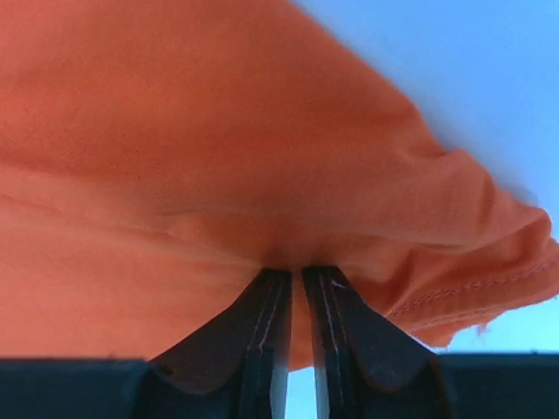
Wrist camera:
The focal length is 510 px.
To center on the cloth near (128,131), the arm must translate left.
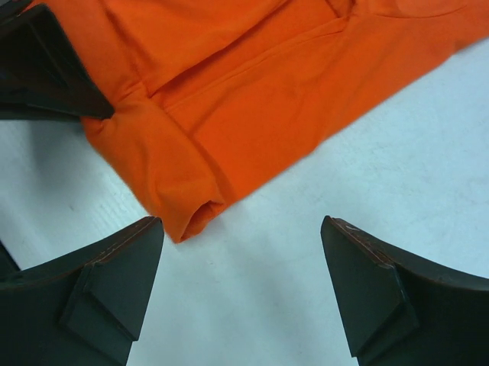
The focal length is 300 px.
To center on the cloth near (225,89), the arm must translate left.
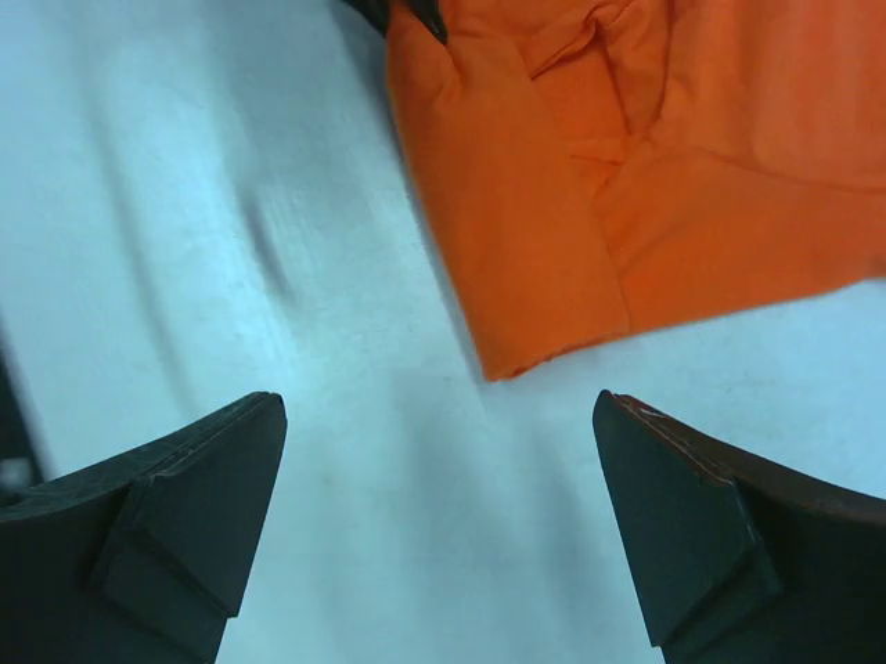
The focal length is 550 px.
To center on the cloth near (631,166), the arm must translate right.
